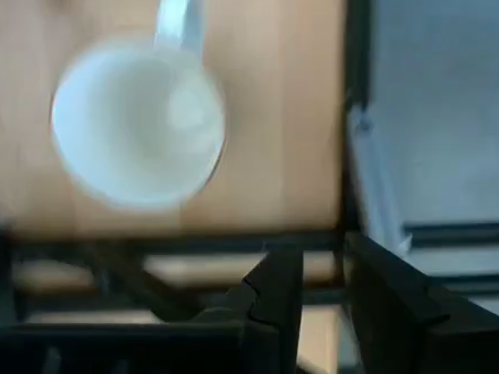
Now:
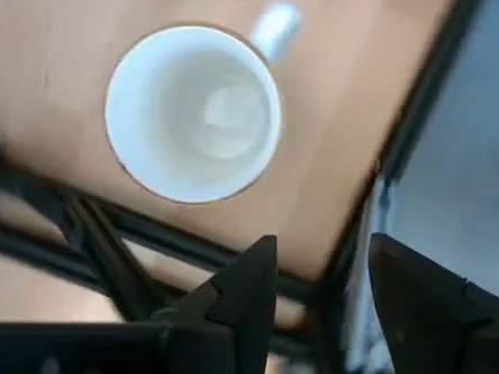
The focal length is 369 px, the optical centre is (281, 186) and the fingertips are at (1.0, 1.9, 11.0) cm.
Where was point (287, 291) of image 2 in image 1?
[311, 246]
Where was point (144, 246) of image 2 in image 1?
[171, 259]
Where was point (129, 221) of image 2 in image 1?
[149, 244]
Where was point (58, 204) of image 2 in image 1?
[79, 254]
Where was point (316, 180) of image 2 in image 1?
[294, 134]
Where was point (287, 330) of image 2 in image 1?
[325, 281]
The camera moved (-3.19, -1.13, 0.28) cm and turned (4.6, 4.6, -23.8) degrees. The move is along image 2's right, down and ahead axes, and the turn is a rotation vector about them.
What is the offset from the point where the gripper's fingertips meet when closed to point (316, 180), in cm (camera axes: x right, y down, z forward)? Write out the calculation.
Same point in image 1: (294, 134)
Lens distortion: small
With the camera's turn undone = (294, 134) rotated by (-4.6, -4.6, 23.8) degrees = (279, 167)
Shift in x = 279 - 316 = -37 px
Pixels from centre = 279 - 281 = -2 px
Depth = (focal length × move right - pixels from centre × move ahead) / shift = (369 × (-3.19) - (-2) × 0.28) / (-37) = (-1177.11 - (-0.56)) / (-37) = -1176.55 / (-37) = 31.8 cm
Right of the camera = (x - centre x) × depth / focal length = (316 - 281) × 31.8 / 369 = 3.0 cm
Down from the camera = (y - centre y) × depth / focal length = (180 - 186) × 31.8 / 369 = -0.5 cm
From the fingertips = (right, down, depth) - fingertips = (3.0, -0.5, 31.8) - (1.0, 1.9, 11.0) = (2.0, -2.4, 20.8) cm
Between the fingers? no
